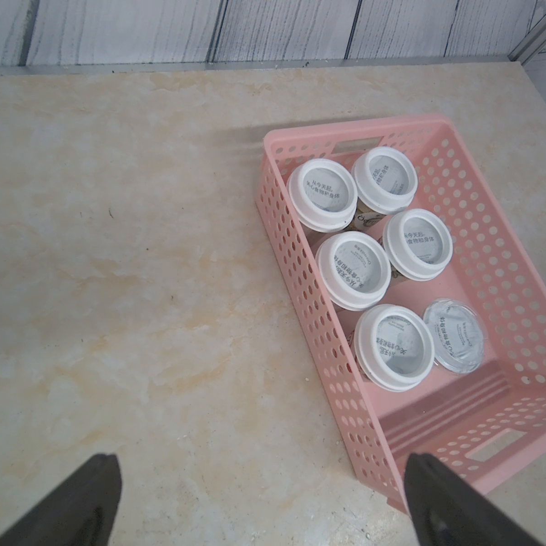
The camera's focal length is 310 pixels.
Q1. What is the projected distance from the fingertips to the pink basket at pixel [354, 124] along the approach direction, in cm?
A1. 29.9 cm

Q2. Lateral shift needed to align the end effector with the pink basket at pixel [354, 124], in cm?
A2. right: 11.0 cm

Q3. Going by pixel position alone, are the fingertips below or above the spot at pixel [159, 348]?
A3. below

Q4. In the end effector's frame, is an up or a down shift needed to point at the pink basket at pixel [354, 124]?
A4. up

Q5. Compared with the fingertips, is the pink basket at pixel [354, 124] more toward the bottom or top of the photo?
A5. top

